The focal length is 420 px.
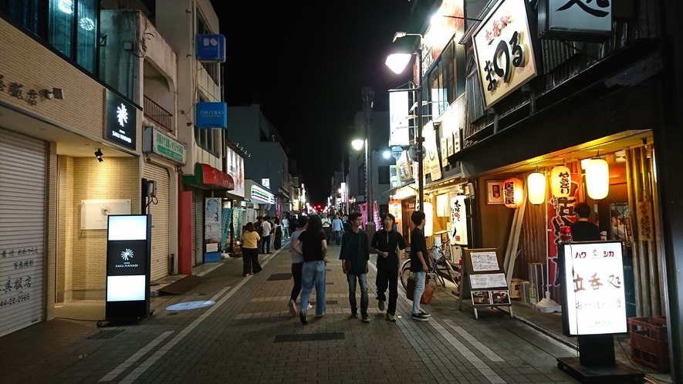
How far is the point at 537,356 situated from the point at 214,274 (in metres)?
11.8

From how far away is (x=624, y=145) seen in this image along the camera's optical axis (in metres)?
6.11

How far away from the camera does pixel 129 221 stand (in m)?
8.27

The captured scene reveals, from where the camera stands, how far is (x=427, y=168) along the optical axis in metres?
14.9

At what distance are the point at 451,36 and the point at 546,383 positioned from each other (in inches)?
410

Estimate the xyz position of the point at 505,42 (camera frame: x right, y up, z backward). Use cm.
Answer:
(299, 271, -765)

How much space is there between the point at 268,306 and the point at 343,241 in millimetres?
2688

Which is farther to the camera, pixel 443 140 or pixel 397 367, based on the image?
pixel 443 140

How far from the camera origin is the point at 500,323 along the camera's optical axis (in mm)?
7691

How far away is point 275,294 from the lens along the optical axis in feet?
35.2

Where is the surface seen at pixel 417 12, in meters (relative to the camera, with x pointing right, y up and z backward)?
(3.03, 7.19, -16.86)

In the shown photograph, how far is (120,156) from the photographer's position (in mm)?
10945

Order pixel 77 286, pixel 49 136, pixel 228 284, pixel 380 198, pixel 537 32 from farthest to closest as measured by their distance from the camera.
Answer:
pixel 380 198, pixel 228 284, pixel 77 286, pixel 49 136, pixel 537 32

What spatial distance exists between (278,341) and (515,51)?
6.37 metres

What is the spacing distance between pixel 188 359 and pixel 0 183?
4742 mm

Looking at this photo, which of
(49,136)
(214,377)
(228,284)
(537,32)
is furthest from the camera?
(228,284)

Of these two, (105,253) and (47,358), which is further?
(105,253)

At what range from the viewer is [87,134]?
8.50 metres

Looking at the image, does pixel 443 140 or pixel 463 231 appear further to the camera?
pixel 443 140

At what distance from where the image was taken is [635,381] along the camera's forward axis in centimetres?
481

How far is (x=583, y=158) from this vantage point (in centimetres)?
770

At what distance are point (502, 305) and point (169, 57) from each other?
13.0m

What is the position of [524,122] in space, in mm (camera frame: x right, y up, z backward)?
(3115, 1176, -7164)
